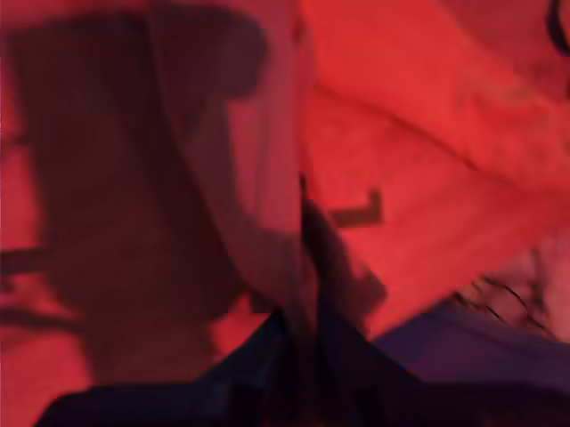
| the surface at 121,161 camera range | 18 centimetres |
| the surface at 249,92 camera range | 14 centimetres |
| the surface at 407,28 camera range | 19 centimetres |
